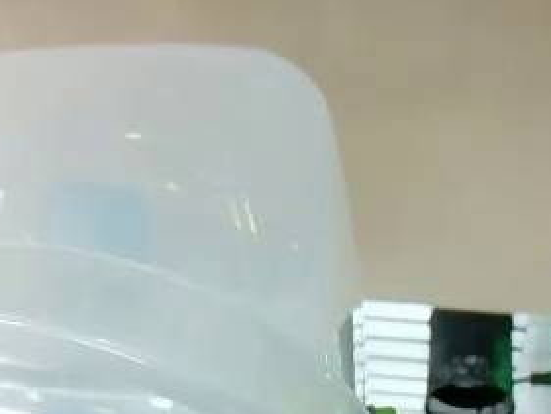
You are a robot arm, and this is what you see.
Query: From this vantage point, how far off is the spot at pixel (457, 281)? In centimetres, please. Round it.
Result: 42 centimetres
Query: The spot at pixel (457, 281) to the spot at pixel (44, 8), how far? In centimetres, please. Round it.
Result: 28 centimetres
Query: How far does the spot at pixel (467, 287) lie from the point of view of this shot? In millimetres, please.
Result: 420 millimetres
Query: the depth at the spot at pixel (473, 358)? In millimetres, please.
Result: 585 millimetres
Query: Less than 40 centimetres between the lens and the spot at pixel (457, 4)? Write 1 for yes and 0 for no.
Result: 1
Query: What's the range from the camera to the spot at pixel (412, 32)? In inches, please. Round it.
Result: 13 inches
